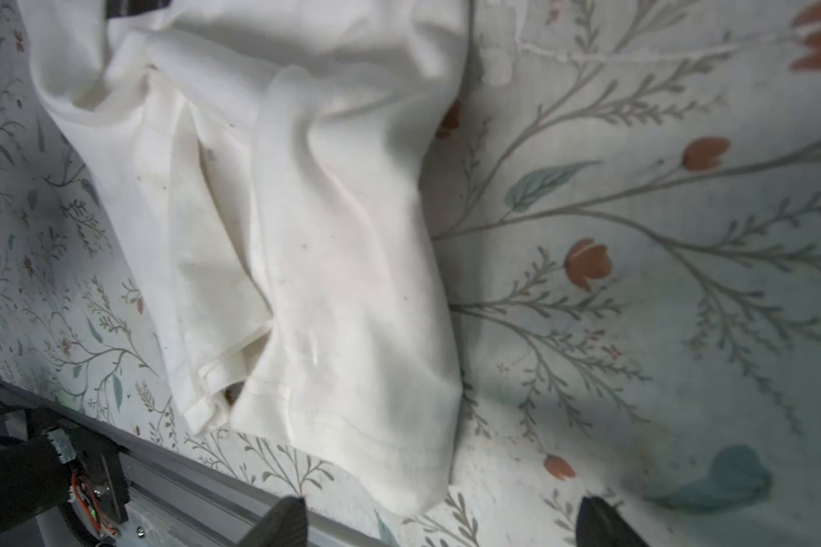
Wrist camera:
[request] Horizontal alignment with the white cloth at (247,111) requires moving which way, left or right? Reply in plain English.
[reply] To line up with the white cloth at (247,111), the gripper must shift left.
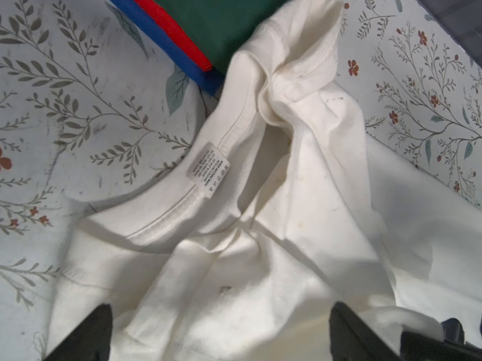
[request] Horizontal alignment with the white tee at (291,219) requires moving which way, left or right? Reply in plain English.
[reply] To line up with the white tee at (291,219), the gripper must shift right.
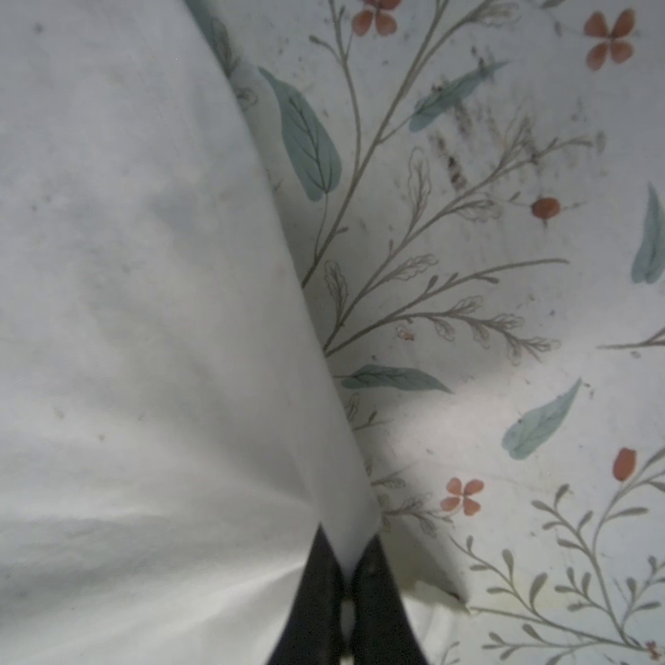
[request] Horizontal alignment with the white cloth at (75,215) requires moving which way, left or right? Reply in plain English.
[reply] To line up with the white cloth at (75,215), the gripper must shift left.
